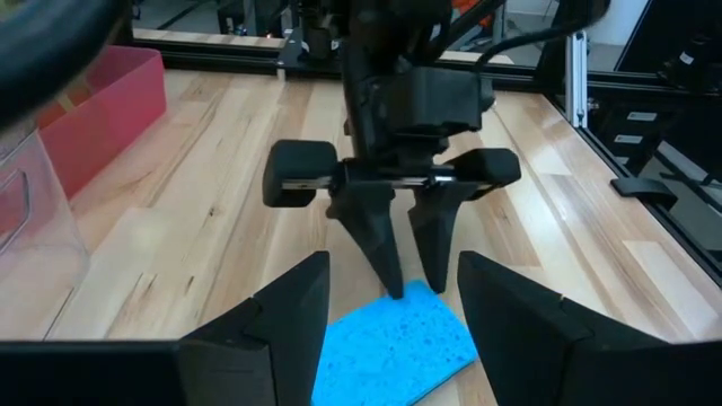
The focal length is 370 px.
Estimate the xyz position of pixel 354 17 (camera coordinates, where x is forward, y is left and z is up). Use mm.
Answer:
(249, 6, 130)

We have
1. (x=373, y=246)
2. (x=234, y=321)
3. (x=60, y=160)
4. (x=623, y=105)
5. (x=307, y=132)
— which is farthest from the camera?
(x=623, y=105)

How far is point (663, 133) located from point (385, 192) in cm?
60.7

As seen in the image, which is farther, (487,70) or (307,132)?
(487,70)

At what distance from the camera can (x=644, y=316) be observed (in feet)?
0.86

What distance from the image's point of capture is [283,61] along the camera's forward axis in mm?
544

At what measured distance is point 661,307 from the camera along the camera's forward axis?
27.1cm

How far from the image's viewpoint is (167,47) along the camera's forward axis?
0.58 meters

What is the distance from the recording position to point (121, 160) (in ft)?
1.20

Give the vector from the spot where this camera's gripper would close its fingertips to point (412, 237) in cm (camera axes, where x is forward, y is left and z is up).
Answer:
(20.3, -3.2, -0.7)

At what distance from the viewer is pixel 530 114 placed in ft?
1.69

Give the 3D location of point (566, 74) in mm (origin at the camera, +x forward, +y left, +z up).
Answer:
(516, -290, 187)

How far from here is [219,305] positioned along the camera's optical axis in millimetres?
247

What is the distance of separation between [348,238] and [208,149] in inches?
7.78

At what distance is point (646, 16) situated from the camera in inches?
88.74

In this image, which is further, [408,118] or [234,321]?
[408,118]

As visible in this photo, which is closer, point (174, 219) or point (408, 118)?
point (408, 118)

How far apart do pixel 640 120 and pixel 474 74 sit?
0.54m

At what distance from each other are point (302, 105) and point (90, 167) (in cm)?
25.0

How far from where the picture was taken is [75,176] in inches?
12.47

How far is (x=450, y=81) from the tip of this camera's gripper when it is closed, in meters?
0.14

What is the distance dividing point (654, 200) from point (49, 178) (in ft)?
1.69

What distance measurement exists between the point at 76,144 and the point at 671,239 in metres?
0.54

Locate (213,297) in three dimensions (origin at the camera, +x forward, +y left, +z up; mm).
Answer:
(251, 103, -63)

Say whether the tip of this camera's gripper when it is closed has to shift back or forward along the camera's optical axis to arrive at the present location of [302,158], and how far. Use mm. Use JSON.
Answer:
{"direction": "forward", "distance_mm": 119}

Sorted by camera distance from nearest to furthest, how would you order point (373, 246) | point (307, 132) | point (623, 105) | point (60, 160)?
point (373, 246) < point (60, 160) < point (307, 132) < point (623, 105)

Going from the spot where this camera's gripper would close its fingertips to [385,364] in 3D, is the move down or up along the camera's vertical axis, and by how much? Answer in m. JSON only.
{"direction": "down", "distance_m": 0.074}
